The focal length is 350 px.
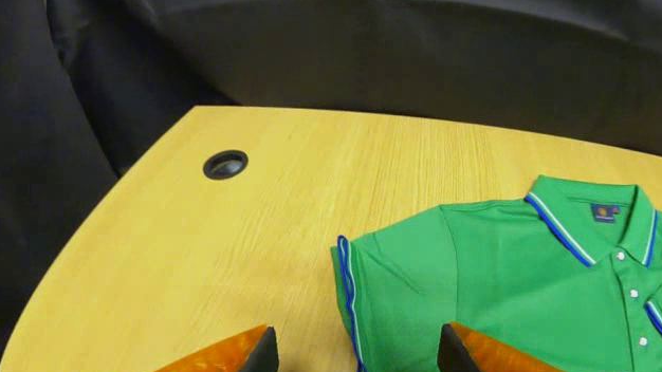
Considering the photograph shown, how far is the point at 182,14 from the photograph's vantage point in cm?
38.4

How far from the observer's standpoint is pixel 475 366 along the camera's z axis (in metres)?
0.10

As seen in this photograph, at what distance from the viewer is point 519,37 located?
32.1 cm

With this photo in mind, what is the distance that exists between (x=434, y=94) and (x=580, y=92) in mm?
204

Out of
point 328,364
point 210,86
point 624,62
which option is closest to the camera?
point 328,364

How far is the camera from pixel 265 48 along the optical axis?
0.42m

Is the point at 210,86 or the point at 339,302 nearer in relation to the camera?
the point at 339,302

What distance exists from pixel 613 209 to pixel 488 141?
192 millimetres

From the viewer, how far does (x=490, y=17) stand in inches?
12.41

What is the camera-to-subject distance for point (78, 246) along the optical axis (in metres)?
0.30

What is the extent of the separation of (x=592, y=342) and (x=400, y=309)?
162 mm

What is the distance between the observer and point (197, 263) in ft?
0.92

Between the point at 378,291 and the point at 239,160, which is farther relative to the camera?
the point at 239,160

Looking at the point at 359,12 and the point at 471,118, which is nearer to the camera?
the point at 359,12

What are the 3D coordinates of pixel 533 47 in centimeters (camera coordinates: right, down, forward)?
(23.8, -19.6, 32.3)

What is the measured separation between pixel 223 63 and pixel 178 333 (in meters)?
0.41

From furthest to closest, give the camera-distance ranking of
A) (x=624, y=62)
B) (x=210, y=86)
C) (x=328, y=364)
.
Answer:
(x=210, y=86)
(x=624, y=62)
(x=328, y=364)

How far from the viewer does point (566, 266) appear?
0.779 feet

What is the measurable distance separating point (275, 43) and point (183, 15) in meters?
0.15

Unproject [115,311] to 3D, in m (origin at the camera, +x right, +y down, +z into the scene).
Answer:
(-0.196, 0.122, 0.238)

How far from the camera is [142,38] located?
430 mm

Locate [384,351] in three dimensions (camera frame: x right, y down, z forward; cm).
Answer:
(3.3, 12.5, 19.9)

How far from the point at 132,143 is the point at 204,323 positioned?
1.613 feet
